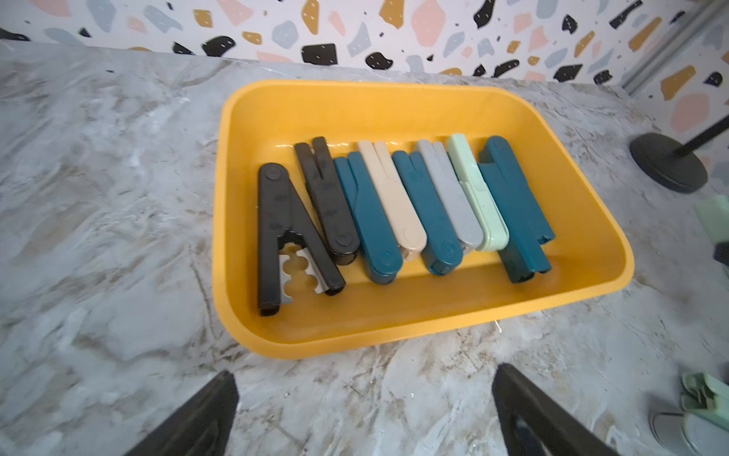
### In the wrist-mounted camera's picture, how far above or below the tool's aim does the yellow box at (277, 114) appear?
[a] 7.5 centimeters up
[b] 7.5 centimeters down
a

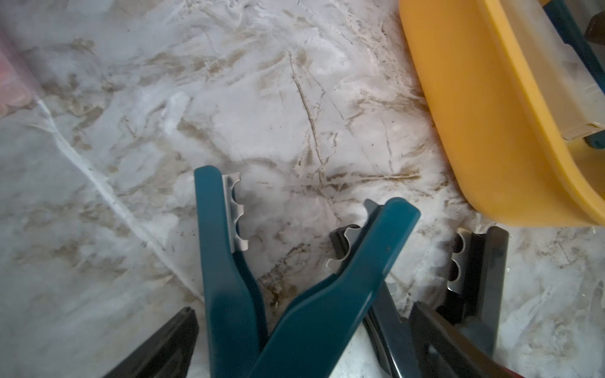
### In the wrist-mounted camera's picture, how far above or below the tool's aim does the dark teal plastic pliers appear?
0.2 centimeters down

